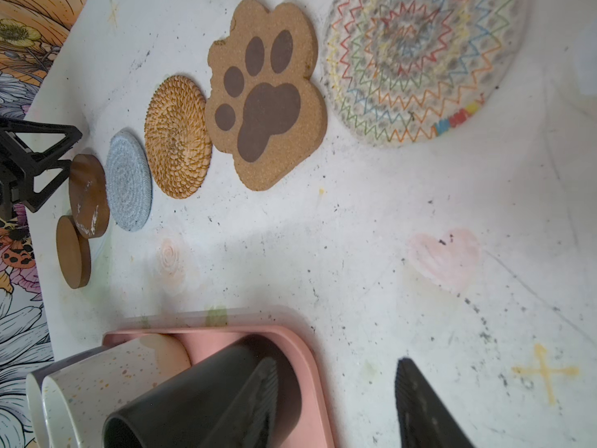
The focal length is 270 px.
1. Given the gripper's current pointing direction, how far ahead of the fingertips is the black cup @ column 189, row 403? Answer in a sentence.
The approach depth from the fingertips to the black cup @ column 189, row 403 is about 3.7 centimeters.
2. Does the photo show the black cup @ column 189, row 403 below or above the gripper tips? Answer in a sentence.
In the photo, the black cup @ column 189, row 403 is below the gripper tips.
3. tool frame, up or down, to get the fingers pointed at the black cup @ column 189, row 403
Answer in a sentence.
In the tool frame, pointing straight at the black cup @ column 189, row 403 requires the gripper to move down.
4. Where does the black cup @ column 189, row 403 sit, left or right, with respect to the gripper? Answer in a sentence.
In this image, the black cup @ column 189, row 403 sits on the gripper's left.
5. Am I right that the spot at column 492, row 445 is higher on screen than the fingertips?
No.
